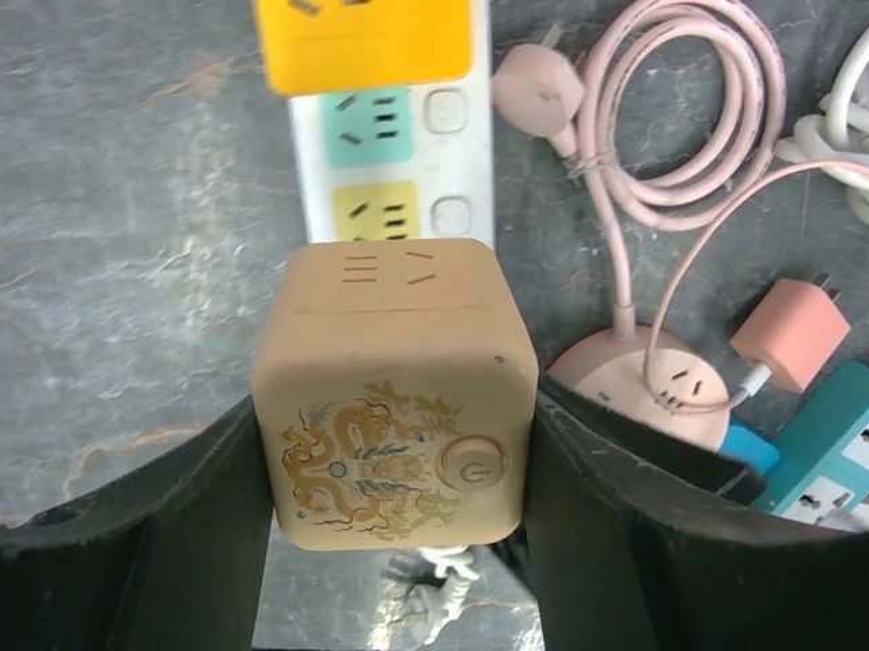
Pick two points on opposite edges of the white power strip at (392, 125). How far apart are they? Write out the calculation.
True size ≈ 7.8 cm
Opposite edges: (293, 129), (491, 123)
Size in pixels = √((491 − 293)² + (129 − 123)²) = 198 px
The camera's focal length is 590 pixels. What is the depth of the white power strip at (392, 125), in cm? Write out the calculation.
Depth = focal length × true size / size in pixels = 590 × 7.8 / 198 = 23.2 cm
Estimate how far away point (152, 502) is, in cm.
7.9
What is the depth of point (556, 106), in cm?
22.8
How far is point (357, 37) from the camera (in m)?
0.16
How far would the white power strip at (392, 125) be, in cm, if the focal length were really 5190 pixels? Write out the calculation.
Depth = focal length × true size / size in pixels = 5190 × 7.8 / 198 = 204.5 cm
